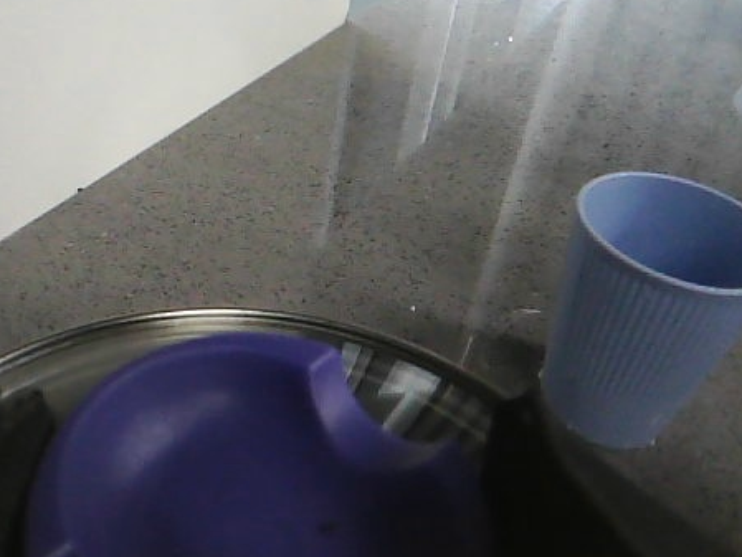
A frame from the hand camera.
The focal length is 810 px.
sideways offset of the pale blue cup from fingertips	Right 6.1 inches.
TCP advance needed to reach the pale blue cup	7.5 inches.
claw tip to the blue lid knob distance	0.3 inches.
